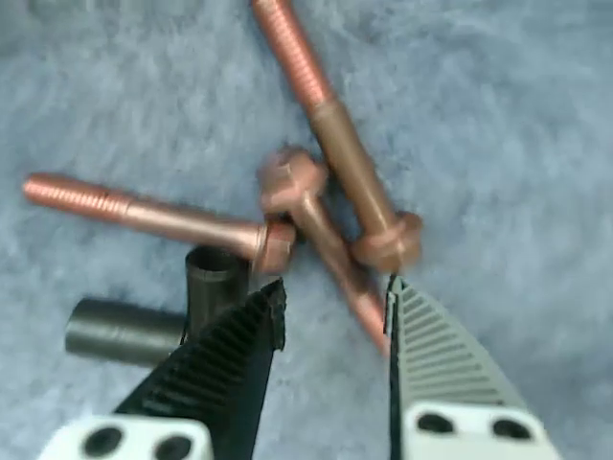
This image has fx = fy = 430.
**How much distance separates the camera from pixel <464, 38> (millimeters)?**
About 109 millimeters.

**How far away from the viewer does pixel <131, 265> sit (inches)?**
About 5.6 inches.

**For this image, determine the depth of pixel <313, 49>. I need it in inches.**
About 4.4 inches.

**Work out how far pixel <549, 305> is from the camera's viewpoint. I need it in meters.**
About 0.141 meters.

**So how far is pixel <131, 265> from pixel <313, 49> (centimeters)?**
About 8.9 centimeters.

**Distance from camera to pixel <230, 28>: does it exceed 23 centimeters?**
No.

